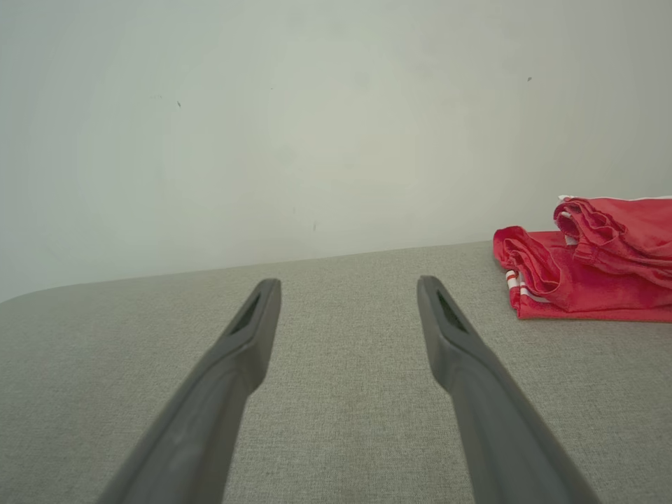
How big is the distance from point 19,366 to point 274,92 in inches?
19.74

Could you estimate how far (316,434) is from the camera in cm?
23.0

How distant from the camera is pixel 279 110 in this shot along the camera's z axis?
59.8cm

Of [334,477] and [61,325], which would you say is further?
[61,325]

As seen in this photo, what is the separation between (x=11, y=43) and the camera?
617mm

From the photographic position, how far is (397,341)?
29.8cm

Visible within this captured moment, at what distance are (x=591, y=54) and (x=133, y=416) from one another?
2.418ft

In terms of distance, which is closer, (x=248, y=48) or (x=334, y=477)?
(x=334, y=477)

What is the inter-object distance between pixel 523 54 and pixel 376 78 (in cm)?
22.5

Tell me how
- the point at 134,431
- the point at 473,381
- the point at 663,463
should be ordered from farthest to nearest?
the point at 134,431
the point at 663,463
the point at 473,381

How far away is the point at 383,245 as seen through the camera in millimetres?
659

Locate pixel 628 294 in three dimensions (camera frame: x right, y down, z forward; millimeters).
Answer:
(257, 36, 278)

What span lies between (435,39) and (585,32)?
8.74 inches

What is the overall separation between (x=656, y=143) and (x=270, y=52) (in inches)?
25.42

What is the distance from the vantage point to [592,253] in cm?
28.4

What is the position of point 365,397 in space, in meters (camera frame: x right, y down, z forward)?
(0.022, 0.110, 0.251)

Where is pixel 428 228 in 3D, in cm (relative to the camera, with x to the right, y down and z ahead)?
(17.1, -4.4, 63.5)

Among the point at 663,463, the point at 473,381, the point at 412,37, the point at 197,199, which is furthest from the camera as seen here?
the point at 197,199

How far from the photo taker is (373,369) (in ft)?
0.899

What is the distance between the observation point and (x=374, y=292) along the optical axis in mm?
381

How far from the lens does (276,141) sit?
61.7 centimetres

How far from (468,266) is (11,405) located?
48.5 centimetres

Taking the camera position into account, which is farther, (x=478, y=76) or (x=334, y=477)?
(x=478, y=76)
